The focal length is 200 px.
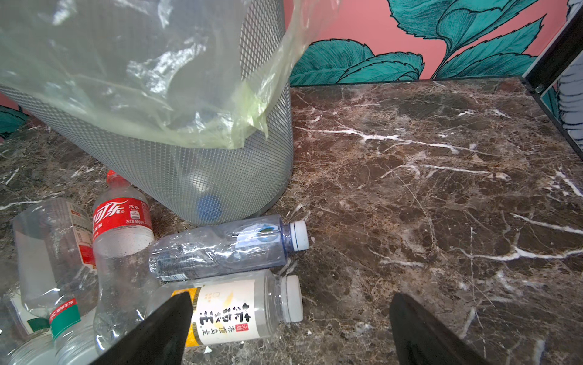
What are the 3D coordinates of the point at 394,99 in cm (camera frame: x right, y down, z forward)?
(20.2, -15.9, 39.0)

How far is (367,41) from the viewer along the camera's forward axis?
40.7cm

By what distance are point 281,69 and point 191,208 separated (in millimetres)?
176

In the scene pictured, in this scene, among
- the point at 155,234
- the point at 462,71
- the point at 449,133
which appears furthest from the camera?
the point at 462,71

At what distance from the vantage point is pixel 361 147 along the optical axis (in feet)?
1.116

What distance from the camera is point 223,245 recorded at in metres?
0.226

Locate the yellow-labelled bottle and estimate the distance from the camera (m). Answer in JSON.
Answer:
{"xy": [227, 312], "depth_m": 0.187}

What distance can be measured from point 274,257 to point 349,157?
0.197 metres

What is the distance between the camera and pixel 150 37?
0.093 metres

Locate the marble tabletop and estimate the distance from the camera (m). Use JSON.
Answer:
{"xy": [442, 189], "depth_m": 0.284}

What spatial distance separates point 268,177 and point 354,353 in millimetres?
198

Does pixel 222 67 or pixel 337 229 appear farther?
pixel 337 229

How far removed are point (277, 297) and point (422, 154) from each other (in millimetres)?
291

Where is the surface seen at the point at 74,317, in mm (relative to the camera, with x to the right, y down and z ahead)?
(-222, 124, 211)

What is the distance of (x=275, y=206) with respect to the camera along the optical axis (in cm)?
30.4

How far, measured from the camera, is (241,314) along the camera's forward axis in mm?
186

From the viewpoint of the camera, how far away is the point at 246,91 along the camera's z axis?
146 mm

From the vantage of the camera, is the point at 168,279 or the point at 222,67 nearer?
the point at 222,67

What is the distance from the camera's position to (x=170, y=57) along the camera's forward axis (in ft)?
0.327
